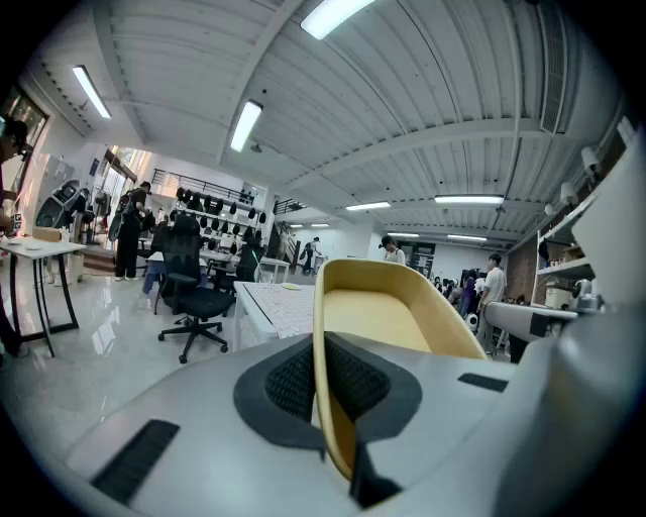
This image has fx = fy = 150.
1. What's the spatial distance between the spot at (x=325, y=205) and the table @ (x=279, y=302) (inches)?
187.5 inches
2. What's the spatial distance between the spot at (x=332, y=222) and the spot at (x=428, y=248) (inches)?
152.7 inches
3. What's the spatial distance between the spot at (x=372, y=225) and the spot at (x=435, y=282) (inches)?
107.2 inches
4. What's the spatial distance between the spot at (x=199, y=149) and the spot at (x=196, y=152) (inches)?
5.2 inches
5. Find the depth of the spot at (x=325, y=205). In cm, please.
502.8 centimeters
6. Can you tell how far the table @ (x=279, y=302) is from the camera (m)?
0.743 meters
